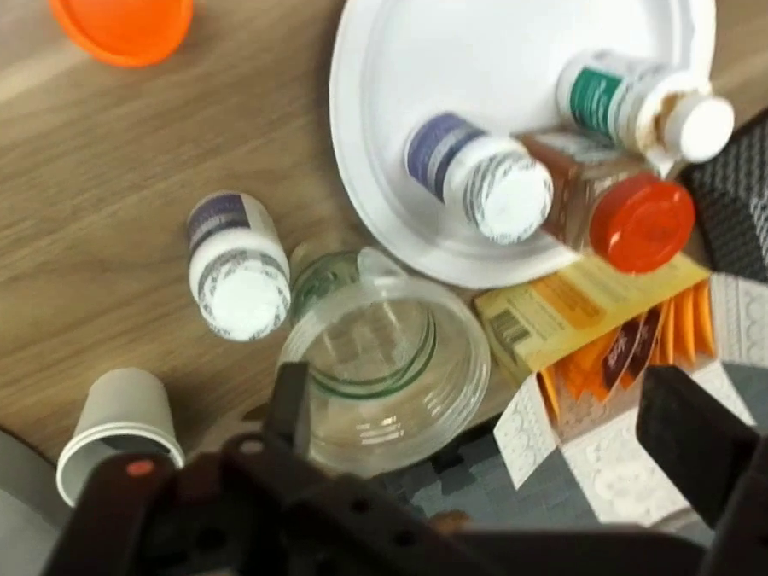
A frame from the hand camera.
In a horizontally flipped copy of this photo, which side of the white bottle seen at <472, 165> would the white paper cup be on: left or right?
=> right
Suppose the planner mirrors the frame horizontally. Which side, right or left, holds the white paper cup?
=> right
